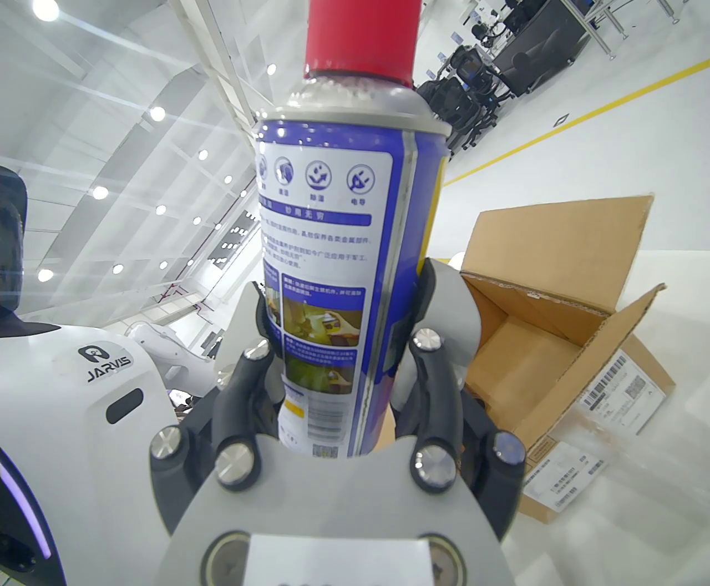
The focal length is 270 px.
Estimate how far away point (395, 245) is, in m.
0.08
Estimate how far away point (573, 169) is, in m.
1.70
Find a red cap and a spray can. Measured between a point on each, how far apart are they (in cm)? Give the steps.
Red cap: at (368, 37), depth ~ 6.8 cm
Spray can: at (351, 161), depth ~ 6.7 cm
Difference across the image ~ 3.7 cm
Depth difference = 6.8 - 6.7 = 0.1 cm
Straight-line distance = sqrt(difference across the image**2 + depth difference**2) = sqrt(3.7**2 + 0.1**2) = 3.7 cm
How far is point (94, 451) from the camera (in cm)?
27.6
